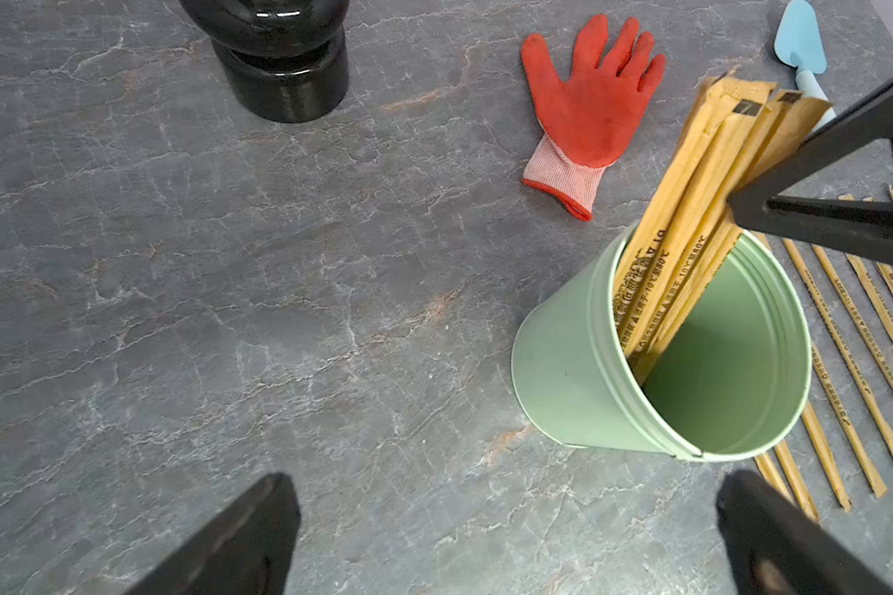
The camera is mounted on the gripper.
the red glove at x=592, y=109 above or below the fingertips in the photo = above
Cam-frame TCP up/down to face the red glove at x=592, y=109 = up
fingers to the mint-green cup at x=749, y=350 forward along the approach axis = 0.125 metres
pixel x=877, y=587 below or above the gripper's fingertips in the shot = below
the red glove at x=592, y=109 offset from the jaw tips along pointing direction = 0.361 metres
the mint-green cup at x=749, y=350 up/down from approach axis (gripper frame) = down: 0.064 metres
